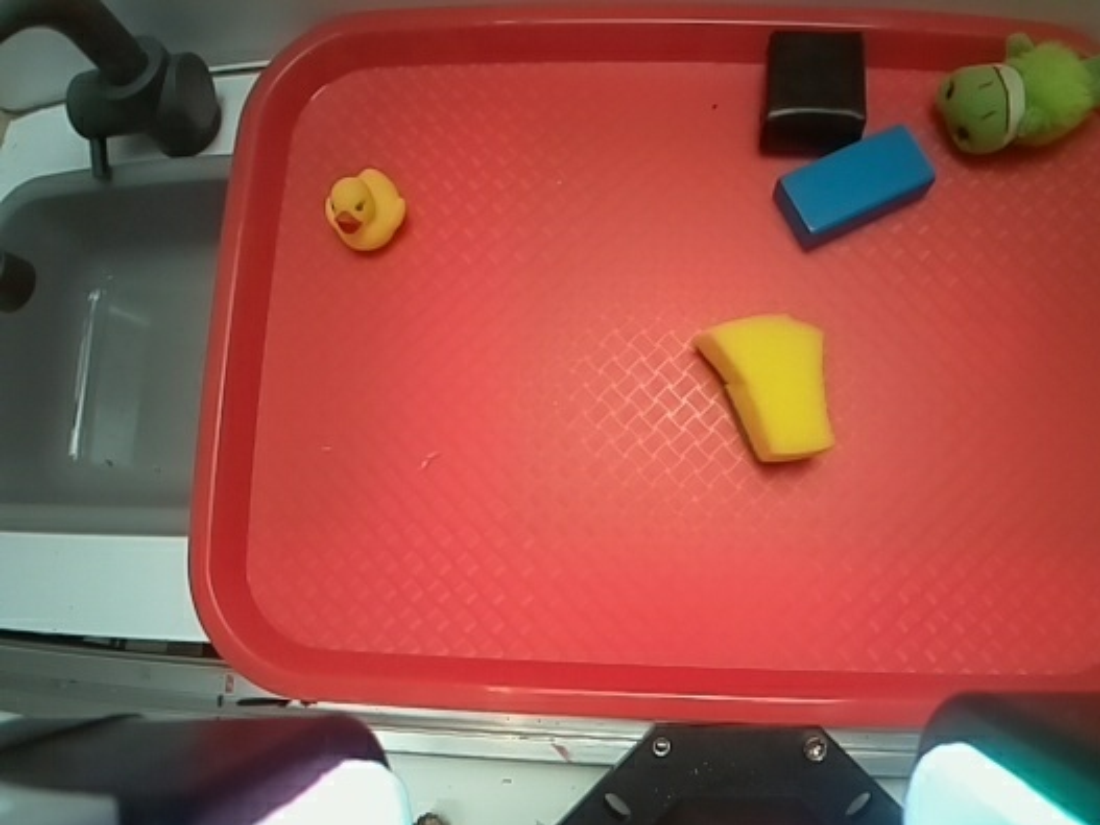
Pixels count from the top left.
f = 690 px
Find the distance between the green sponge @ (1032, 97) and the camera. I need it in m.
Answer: 0.262 m
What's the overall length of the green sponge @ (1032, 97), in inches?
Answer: 2.5 in
